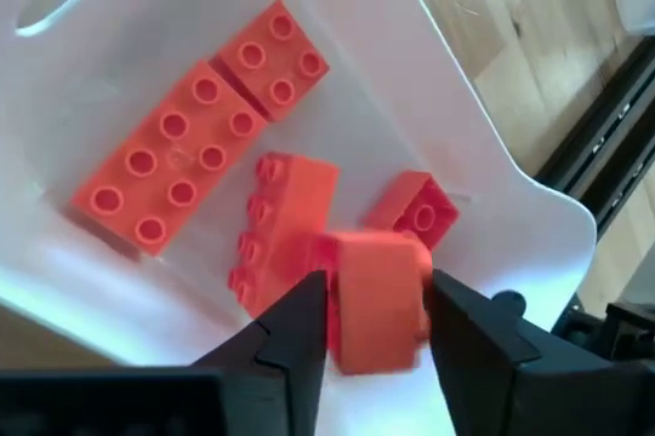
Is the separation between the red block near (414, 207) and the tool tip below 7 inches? Yes
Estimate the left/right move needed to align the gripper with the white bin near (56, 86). Left 4.3 inches
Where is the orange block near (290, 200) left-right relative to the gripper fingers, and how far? Left 1.2 inches
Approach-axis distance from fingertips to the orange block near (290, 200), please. 1.7 inches
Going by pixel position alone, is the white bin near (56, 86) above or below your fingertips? Above
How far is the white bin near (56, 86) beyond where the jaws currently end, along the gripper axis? 1.8 inches
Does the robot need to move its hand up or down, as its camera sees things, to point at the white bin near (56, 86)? Up
